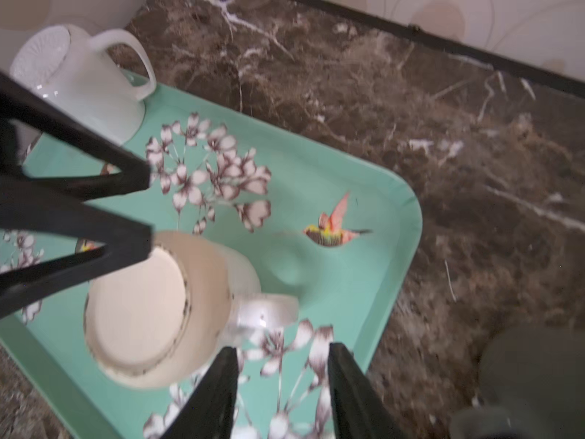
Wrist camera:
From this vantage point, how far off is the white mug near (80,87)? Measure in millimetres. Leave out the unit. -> 220
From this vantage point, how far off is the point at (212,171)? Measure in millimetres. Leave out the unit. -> 257
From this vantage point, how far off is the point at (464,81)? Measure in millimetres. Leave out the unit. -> 234
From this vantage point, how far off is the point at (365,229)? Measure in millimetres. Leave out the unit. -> 214
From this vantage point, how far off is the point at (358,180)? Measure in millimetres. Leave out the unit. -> 225
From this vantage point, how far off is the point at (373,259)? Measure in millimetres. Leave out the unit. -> 206
